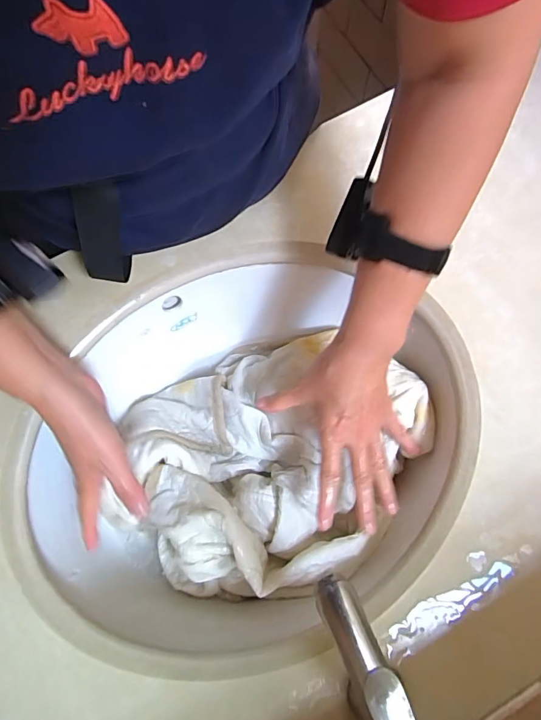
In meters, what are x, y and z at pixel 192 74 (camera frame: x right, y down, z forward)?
(-0.039, -0.144, 0.232)

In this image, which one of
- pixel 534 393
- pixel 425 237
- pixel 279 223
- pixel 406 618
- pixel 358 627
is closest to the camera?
pixel 358 627

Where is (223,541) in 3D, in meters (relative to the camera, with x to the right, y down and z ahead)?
(-0.047, 0.182, 0.464)

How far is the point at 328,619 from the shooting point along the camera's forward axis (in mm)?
287

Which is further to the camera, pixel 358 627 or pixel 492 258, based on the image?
pixel 492 258

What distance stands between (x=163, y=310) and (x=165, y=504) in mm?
207

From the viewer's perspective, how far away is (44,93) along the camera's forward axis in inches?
8.82

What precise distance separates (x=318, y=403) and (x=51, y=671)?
31.1cm

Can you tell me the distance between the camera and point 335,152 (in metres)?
0.517

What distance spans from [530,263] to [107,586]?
1.778 ft

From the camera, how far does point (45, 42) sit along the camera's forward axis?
0.679 ft

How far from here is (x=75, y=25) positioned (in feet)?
0.668

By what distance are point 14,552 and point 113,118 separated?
361mm

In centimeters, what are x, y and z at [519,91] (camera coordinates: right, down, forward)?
(15.4, -16.6, 28.6)

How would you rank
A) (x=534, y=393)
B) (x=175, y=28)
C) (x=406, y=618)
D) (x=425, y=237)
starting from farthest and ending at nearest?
1. (x=534, y=393)
2. (x=406, y=618)
3. (x=425, y=237)
4. (x=175, y=28)

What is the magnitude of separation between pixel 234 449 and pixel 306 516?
10.5 centimetres

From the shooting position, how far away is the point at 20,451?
17.02 inches

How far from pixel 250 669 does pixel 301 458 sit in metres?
0.193

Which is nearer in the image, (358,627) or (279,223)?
(358,627)

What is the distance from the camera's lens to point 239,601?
490 mm

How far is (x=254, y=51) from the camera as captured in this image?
0.237 meters

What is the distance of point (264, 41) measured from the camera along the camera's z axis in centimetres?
23.2

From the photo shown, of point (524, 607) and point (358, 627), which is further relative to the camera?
point (524, 607)
